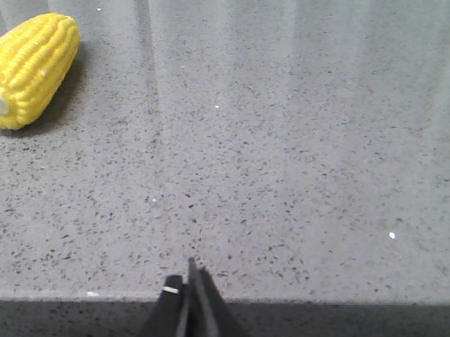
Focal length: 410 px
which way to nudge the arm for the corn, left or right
left

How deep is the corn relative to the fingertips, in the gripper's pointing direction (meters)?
0.160m

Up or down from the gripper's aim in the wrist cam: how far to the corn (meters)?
0.046m up

